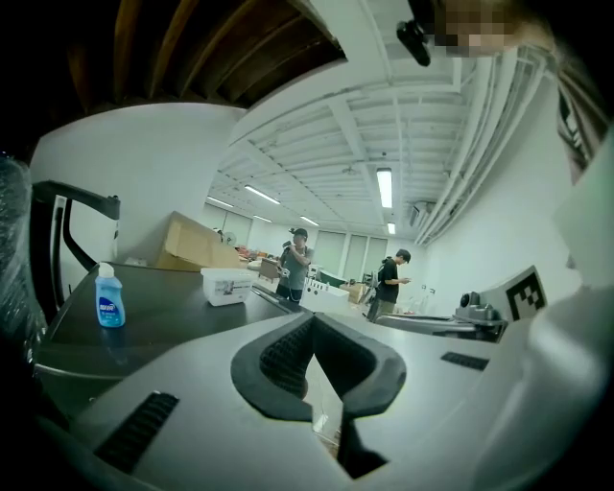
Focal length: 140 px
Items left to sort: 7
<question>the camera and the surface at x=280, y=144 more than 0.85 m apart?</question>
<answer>Yes.</answer>
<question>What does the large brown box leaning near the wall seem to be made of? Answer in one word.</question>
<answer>Cardboard</answer>
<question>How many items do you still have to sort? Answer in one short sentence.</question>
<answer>I have 7 items left to sort.</answer>
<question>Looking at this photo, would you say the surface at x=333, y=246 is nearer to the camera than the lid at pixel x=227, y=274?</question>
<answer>No.</answer>
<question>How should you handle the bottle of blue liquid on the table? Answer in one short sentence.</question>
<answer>Grip it gently around the middle and keep it upright so it doesn't spill.</answer>
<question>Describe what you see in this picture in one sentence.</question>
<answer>Beyond my gripper's jaws is a bright white-walled workspace with a bottle of blue liquid and a white tub on a dark table, and two people standing in the background.</answer>
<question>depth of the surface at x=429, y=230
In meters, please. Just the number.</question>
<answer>2.94</answer>
